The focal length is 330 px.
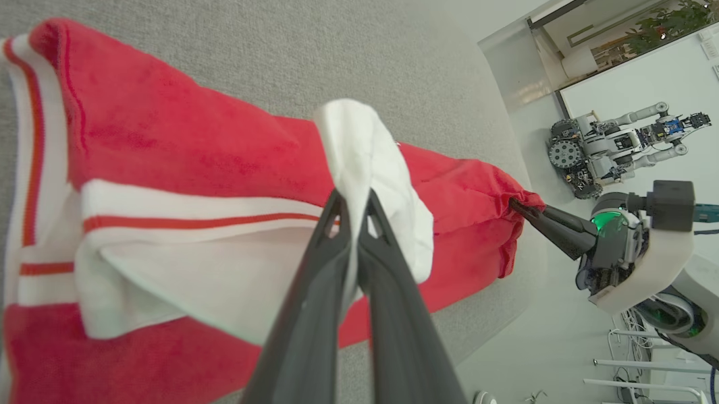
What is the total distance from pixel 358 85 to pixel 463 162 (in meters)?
0.133

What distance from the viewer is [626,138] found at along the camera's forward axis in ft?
8.122

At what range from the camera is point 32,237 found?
0.102 metres

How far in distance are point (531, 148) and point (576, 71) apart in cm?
181.2

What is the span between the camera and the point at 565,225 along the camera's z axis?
323mm

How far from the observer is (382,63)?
296mm

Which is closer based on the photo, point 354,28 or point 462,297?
point 354,28

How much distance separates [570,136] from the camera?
256.3cm

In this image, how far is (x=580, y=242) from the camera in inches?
12.25

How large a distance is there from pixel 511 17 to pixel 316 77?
3.329 ft

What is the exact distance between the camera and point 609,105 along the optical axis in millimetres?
3133

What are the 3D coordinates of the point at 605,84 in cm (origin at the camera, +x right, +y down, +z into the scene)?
(240.6, -114.9, 318.9)

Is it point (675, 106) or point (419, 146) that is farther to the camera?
point (675, 106)

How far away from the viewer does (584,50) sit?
137.08 inches

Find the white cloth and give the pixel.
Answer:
(370, 168)

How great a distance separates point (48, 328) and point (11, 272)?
0.026 m

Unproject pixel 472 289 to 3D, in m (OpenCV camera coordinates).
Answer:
(0.108, 0.084, 0.327)
